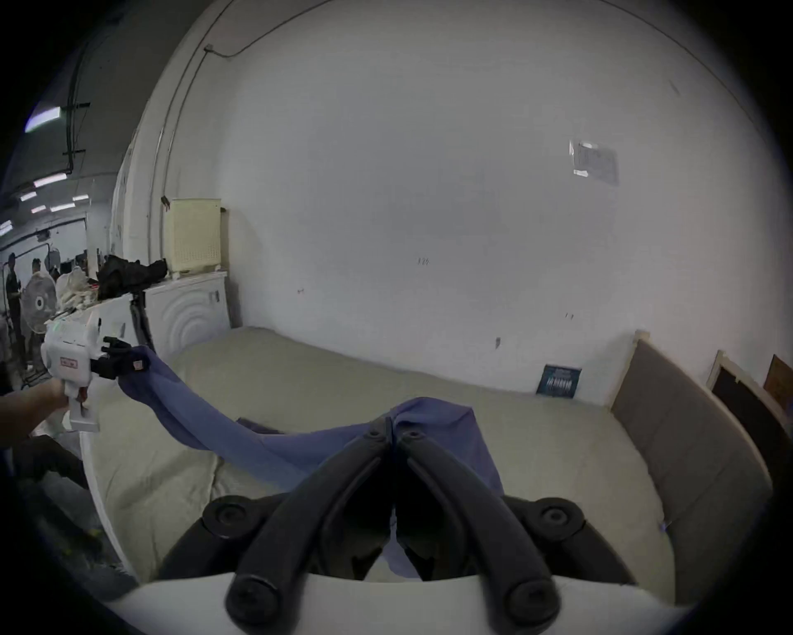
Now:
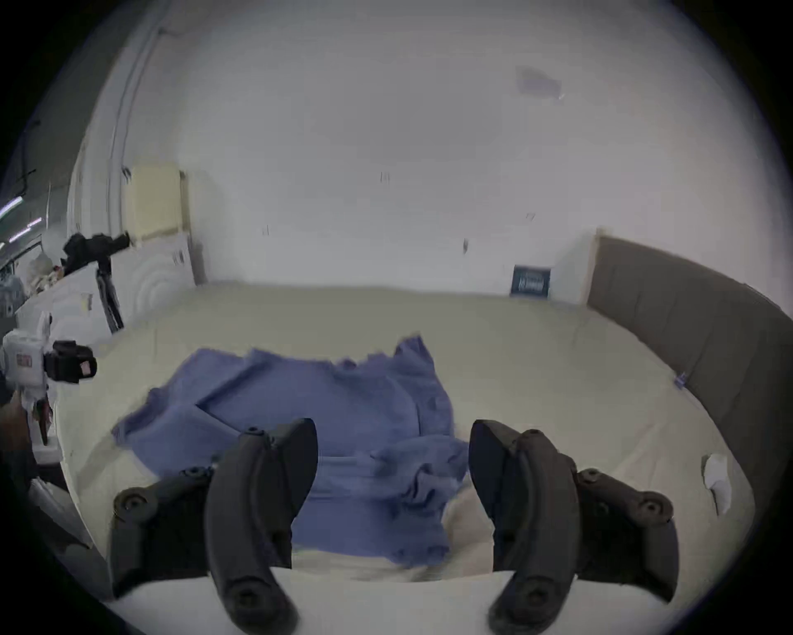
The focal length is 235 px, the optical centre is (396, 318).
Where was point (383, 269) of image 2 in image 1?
[411, 352]
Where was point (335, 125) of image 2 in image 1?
[376, 193]
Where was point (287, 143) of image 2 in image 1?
[327, 203]
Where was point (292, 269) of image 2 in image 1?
[323, 333]
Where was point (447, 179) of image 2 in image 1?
[487, 268]
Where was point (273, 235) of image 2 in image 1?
[308, 296]
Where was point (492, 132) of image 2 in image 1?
[540, 217]
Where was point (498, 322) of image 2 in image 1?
[513, 435]
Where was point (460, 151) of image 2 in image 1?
[503, 238]
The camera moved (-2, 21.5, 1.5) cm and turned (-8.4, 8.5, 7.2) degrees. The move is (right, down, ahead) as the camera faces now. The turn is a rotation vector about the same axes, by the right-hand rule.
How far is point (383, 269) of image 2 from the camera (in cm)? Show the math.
In image 1: (411, 352)
Lens distortion: small
With the camera's turn undone = (411, 352) rotated by (8.4, -8.5, -7.2) degrees = (378, 317)
Disparity in y = 317 − 269 = 48 px
Pixels from centre = 317 − 318 = -1 px
Depth = (focal length × move down − pixels from centre × move ahead) ÷ disparity = (235 × 21.5 − (-1) × 1.5) ÷ 48 = (5052.5 − (-1.5)) ÷ 48 = 5054 ÷ 48 = 105.3 cm
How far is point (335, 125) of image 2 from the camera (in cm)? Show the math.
In image 1: (376, 193)
Lens distortion: too large to triangulate
Depth by eye ≈ 80.6 cm
